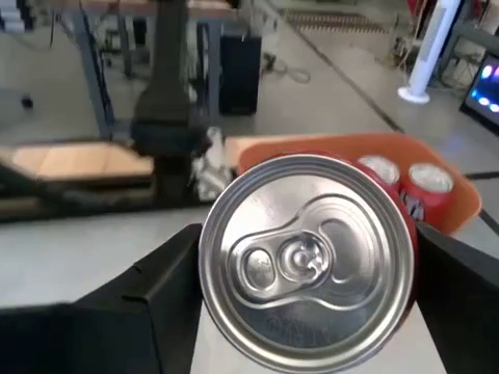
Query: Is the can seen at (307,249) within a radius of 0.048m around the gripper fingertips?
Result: yes
